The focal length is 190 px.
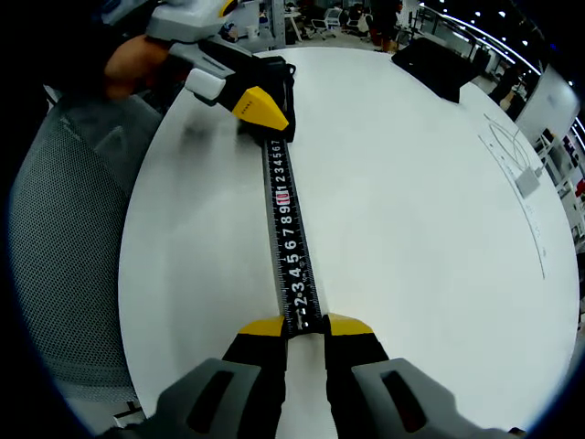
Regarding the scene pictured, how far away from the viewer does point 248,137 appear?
0.663 ft

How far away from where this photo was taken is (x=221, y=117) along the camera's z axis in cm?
22.6

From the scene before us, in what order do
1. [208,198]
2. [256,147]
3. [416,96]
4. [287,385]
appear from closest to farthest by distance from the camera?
1. [287,385]
2. [208,198]
3. [256,147]
4. [416,96]

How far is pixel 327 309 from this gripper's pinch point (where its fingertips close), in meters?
0.02

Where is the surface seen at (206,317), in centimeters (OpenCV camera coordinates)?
(-7.2, 7.1, 12.5)

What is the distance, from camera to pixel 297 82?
0.26 metres

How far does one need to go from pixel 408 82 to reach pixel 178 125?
458mm

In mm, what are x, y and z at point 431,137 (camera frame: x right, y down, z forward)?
(185, -122, 206)

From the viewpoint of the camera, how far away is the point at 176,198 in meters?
0.17

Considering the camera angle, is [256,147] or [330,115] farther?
[330,115]

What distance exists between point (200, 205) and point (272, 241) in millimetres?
81

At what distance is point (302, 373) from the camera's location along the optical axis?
107 mm

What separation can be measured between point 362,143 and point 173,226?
214 millimetres

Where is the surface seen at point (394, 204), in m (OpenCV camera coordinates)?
(0.086, -0.018, 0.161)

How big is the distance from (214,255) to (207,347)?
7.5cm

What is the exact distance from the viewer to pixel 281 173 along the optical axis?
0.16 m

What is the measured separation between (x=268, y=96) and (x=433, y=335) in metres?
0.24

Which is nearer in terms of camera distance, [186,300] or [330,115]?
[186,300]

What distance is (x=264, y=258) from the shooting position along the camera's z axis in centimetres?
14.4

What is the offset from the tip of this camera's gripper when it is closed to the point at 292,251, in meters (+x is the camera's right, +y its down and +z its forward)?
(-0.009, -0.043, 0.005)

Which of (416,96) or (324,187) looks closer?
(324,187)

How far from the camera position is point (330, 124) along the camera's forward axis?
0.684 ft

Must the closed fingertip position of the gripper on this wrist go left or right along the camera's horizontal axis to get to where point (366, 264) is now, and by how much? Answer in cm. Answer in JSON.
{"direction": "right", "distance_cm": 4.7}

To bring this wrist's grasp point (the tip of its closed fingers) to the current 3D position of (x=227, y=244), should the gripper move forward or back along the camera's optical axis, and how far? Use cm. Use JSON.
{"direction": "forward", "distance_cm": 2.4}

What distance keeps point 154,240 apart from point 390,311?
21.8 centimetres

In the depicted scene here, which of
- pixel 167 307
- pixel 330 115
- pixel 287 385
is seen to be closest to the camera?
pixel 287 385

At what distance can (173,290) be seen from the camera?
0.13 m
